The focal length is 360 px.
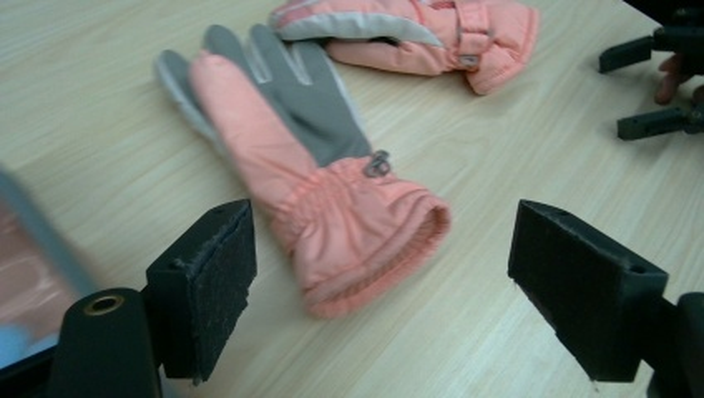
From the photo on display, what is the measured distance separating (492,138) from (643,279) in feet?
0.790

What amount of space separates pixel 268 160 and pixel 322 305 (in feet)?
0.280

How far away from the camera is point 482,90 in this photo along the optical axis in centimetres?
29.0

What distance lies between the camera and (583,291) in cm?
7.5

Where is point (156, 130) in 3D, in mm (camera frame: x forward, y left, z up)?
(245, 133, 47)

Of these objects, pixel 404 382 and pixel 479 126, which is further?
pixel 479 126

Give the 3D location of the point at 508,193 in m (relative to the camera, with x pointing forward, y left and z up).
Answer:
(0.267, -0.116, 0.005)

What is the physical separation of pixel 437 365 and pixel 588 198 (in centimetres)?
18.1

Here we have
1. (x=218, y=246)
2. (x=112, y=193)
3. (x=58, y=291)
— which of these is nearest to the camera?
(x=218, y=246)

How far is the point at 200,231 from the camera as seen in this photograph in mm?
80

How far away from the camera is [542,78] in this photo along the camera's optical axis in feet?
1.096

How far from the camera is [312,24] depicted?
25.8 cm

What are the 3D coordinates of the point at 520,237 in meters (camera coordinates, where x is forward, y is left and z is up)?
(0.095, -0.044, -0.010)

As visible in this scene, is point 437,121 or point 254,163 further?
point 437,121

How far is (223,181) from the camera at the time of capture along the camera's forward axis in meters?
0.235

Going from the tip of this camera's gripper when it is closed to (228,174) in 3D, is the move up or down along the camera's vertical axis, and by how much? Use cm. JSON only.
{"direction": "up", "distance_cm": 2.4}

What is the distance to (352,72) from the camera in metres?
0.296

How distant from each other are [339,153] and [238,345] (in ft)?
0.401

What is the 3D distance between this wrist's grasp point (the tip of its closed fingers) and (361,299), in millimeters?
98

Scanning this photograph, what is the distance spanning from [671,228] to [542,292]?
0.912 feet

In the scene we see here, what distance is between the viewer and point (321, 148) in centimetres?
22.0

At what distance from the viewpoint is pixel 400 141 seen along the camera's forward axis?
10.70 inches

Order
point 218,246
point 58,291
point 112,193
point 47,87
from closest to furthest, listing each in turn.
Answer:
1. point 218,246
2. point 58,291
3. point 112,193
4. point 47,87

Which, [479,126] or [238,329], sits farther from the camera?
[479,126]

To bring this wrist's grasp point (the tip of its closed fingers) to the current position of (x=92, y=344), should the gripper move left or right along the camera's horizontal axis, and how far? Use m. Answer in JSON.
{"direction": "left", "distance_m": 0.049}

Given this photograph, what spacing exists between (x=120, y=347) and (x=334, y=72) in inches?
9.32

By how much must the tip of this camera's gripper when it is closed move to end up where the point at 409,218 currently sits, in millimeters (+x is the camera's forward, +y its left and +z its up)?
(67, -19, -2)
